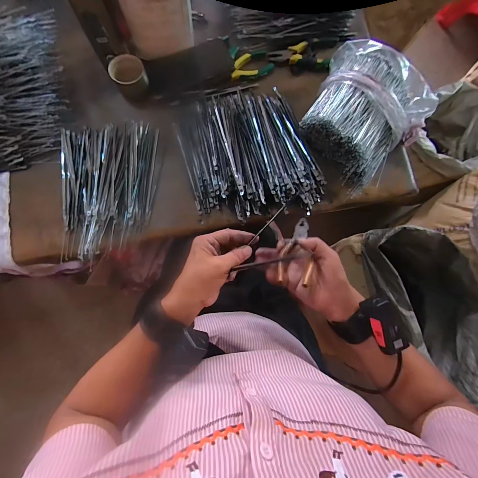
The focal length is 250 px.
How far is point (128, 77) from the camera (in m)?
0.455
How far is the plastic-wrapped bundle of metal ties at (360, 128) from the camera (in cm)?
46.8
